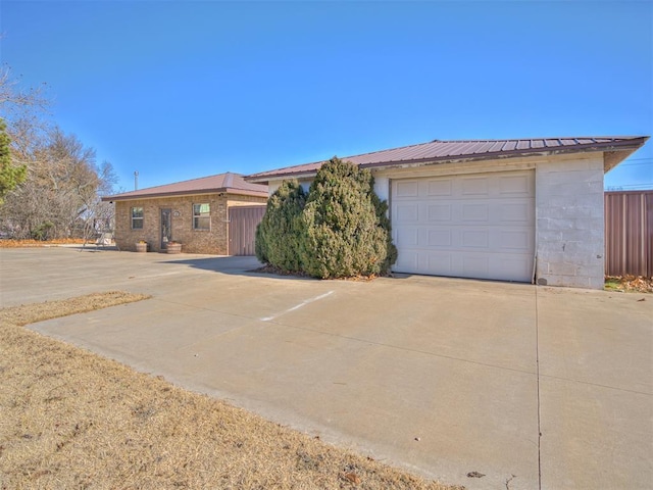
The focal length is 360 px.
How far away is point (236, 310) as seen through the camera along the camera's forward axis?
5840 millimetres

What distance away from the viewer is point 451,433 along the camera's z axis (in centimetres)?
248

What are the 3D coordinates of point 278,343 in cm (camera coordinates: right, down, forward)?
(-59, 121, 436)

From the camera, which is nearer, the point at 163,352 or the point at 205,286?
the point at 163,352

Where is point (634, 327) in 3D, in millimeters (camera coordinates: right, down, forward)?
(4197, 1121, 4855)

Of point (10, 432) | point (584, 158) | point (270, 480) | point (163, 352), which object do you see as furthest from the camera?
point (584, 158)

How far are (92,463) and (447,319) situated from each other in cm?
451

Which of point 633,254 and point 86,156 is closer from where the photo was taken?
point 633,254

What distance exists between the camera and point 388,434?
8.07 feet

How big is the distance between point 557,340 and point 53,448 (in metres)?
5.05

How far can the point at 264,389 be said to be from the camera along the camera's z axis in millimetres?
3164

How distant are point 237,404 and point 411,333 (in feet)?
8.48

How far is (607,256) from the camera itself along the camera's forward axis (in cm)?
871

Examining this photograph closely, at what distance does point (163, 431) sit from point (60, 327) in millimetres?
3724

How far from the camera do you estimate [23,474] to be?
2027mm

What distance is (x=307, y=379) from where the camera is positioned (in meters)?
3.38

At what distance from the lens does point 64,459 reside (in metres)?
2.15

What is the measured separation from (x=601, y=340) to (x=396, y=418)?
3325 millimetres

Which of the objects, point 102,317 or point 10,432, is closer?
point 10,432

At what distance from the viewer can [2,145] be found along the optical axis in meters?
12.7

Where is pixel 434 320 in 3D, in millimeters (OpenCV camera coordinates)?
(1588, 1106, 5250)

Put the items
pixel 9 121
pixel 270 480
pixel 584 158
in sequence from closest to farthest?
1. pixel 270 480
2. pixel 584 158
3. pixel 9 121

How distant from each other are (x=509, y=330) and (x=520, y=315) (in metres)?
0.83
